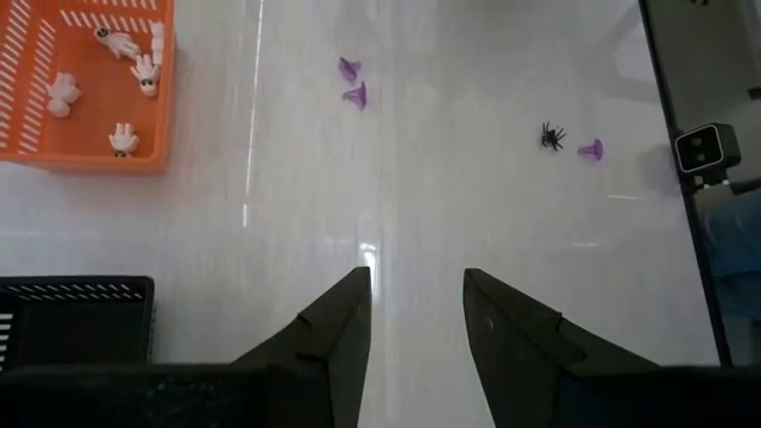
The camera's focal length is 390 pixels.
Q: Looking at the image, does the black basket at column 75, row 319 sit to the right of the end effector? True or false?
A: false
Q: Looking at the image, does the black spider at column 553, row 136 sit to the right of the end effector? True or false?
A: true
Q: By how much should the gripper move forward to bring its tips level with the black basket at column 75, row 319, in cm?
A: about 13.7 cm
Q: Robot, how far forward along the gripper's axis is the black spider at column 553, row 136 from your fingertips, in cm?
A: about 32.1 cm
